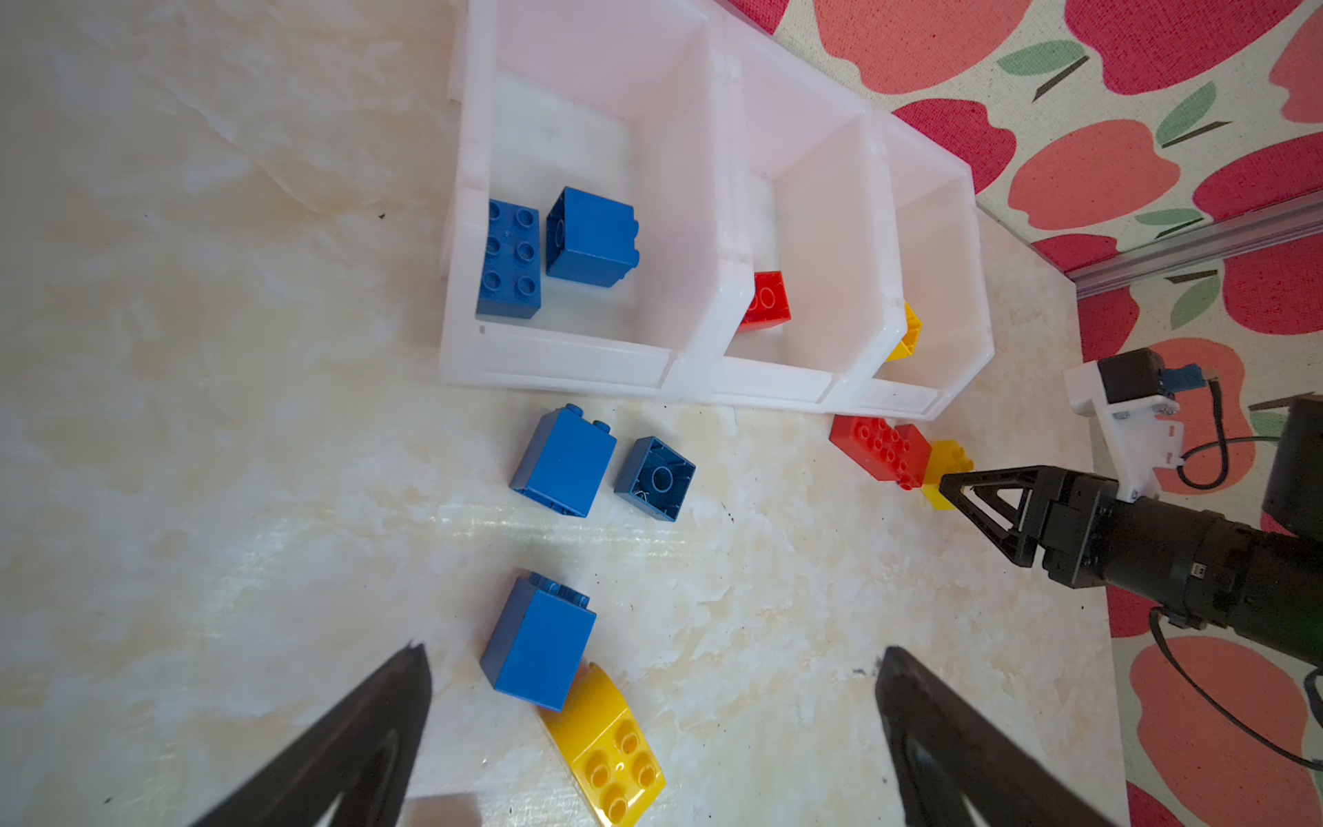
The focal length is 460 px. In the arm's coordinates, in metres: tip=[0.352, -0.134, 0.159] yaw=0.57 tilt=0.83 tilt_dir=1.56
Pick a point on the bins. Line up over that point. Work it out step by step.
Bins: pixel (727, 144)
Where the gripper would land: (495, 575)
Error right in the image ≈ 0.077 m
Error up in the image ≈ 0.189 m
Image right, in the arm's axes = (cos(yaw), sin(yaw)) = (cos(0.57), sin(0.57)) = (0.842, 0.540)
Image up, in the arm's axes = (-sin(yaw), cos(yaw)) = (-0.540, 0.842)
Move = error right × image right + error up × image up = 0.077 × (0.842, 0.540) + 0.189 × (-0.540, 0.842) = (-0.037, 0.201) m
Target = tip + move = (0.352, -0.134) + (-0.037, 0.201) = (0.315, 0.067) m
Distance to move = √((-0.037)² + 0.201²) = 0.204 m
Already lined up (within 0.02 m)? 0.204 ≥ 0.02, so no
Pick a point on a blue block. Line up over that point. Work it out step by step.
Blue block: pixel (537, 645)
Where the gripper would land: (495, 575)
Error right in the image ≈ 0.012 m
Error up in the image ≈ -0.023 m
Image right, in the arm's axes = (cos(yaw), sin(yaw)) = (cos(0.57), sin(0.57)) = (0.842, 0.540)
Image up, in the arm's axes = (-sin(yaw), cos(yaw)) = (-0.540, 0.842)
Move = error right × image right + error up × image up = 0.012 × (0.842, 0.540) + (-0.023) × (-0.540, 0.842) = (0.023, -0.013) m
Target = tip + move = (0.352, -0.134) + (0.023, -0.013) = (0.375, -0.147) m
Distance to move = √(0.023² + (-0.013)²) = 0.026 m
Already lined up (within 0.02 m)? 0.026 ≥ 0.02, so no
